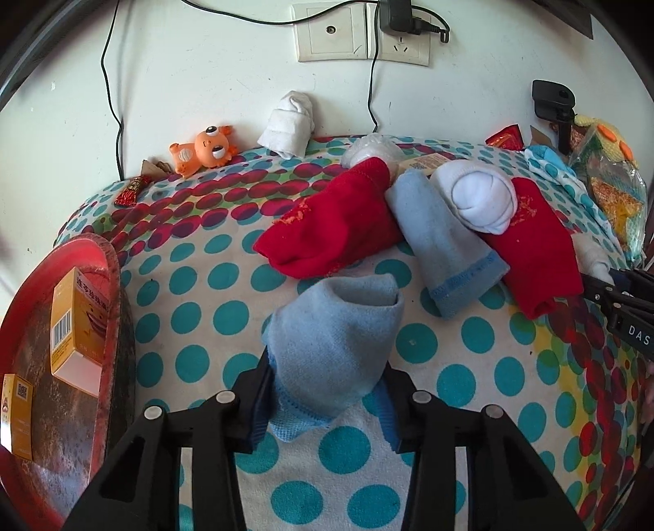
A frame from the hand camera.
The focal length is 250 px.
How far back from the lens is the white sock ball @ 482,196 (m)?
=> 0.126 m
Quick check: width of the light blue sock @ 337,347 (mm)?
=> 44 mm
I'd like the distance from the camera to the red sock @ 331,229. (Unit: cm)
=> 13.3 cm
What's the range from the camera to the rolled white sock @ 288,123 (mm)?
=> 238 mm
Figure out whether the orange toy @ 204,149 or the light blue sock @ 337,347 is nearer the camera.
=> The light blue sock
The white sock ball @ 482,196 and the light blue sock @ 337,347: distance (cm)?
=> 12.9 cm
